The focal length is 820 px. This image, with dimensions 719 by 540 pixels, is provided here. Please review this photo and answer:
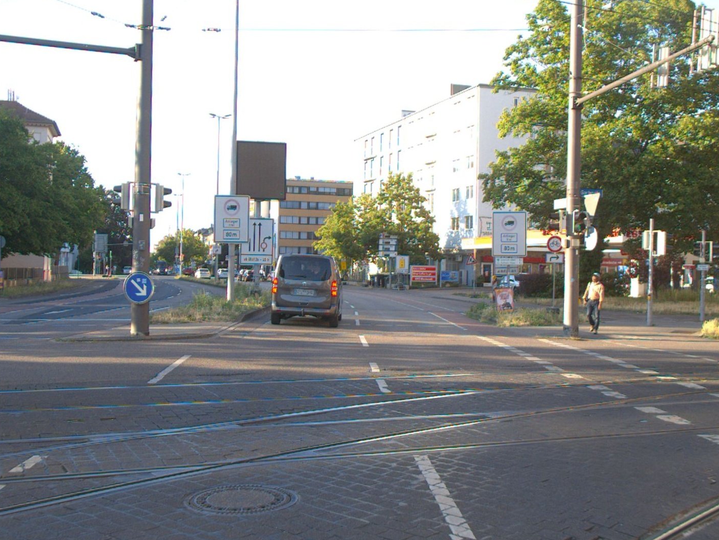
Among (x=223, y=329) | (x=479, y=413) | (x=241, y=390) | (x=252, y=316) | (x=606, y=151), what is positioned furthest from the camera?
(x=606, y=151)

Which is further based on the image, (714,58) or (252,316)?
(252,316)

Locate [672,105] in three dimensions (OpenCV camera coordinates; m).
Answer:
(13.62, -6.84, 36.56)

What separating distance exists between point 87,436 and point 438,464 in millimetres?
3328

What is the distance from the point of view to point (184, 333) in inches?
761

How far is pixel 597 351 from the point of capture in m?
18.1

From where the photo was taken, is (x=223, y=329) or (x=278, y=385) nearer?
(x=278, y=385)

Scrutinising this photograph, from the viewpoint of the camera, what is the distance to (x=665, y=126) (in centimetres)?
3733

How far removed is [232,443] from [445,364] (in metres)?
7.57

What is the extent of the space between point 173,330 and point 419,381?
974 centimetres

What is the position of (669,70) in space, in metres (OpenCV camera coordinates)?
(6.79, -4.17, 18.35)

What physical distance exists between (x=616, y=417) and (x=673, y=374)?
16.4ft

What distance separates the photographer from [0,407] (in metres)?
9.18

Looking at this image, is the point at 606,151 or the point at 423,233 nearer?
the point at 606,151

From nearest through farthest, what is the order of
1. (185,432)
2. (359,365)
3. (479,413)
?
1. (185,432)
2. (479,413)
3. (359,365)

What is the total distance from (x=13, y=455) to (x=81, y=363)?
6436mm

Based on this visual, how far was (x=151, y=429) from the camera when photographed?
8.22 m

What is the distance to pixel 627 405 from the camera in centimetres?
1048

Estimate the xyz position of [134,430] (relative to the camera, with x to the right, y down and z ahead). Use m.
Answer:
(-2.22, 1.51, 8.04)

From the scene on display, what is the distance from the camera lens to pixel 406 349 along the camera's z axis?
670 inches

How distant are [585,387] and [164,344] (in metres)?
8.55

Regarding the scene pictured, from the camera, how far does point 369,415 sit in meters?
9.14

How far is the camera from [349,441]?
774cm
